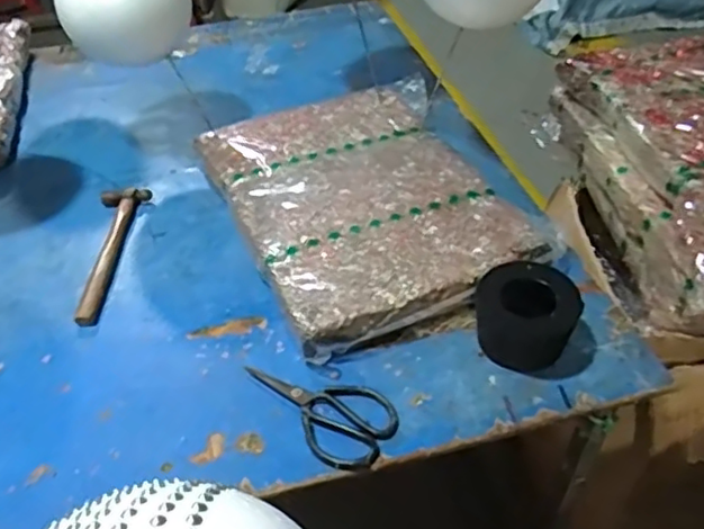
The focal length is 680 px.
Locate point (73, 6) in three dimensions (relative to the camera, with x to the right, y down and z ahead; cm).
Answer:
(-43.0, -39.9, 105.3)

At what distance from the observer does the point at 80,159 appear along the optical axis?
4.001 feet

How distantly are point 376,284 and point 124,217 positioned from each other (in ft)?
1.475

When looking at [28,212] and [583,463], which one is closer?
[583,463]

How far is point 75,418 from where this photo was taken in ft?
2.531

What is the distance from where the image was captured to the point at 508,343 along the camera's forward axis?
0.807 m

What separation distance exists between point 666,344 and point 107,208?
0.847 m

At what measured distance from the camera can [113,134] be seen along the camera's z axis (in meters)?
1.256

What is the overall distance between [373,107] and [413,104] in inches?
3.05

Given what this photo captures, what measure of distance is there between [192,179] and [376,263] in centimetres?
44.6

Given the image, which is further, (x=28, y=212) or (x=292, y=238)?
(x=28, y=212)

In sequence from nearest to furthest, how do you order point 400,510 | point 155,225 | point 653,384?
point 653,384 < point 155,225 < point 400,510

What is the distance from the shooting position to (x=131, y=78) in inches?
56.11

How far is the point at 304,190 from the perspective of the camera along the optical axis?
101.2cm

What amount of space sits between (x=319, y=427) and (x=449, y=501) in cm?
62.3

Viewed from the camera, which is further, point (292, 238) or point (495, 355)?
point (292, 238)

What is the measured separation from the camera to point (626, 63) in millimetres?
1119

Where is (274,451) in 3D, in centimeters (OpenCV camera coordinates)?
(-8.3, 20.1, 73.1)

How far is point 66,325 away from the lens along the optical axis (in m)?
0.882

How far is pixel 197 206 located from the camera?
1.087 meters

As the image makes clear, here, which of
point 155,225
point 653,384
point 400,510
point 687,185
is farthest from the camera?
point 400,510

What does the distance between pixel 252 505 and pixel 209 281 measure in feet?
2.070

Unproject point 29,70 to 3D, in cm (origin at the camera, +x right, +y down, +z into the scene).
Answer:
(-70.0, -42.1, 148.1)
